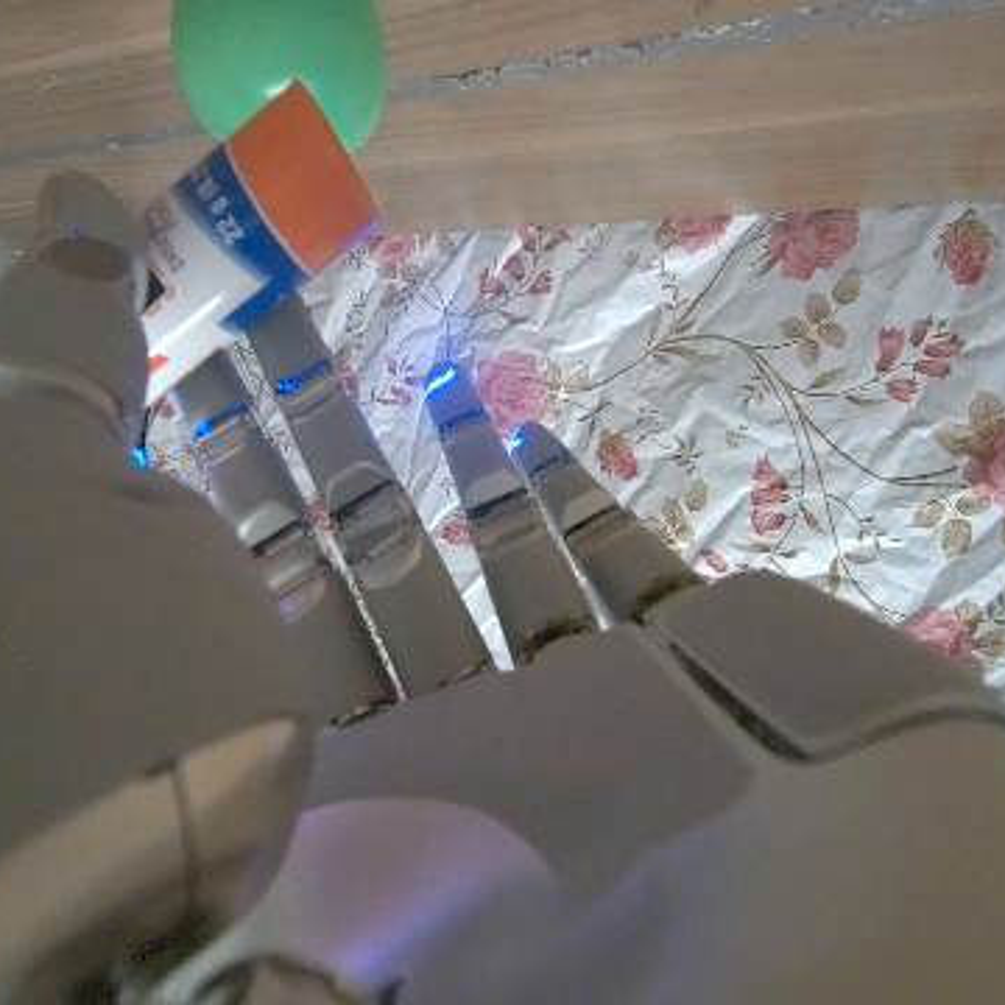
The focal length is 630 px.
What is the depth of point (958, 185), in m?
0.416
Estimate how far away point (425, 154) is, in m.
0.413
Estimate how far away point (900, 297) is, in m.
0.462
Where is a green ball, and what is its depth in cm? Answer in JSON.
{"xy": [249, 43], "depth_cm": 18.4}
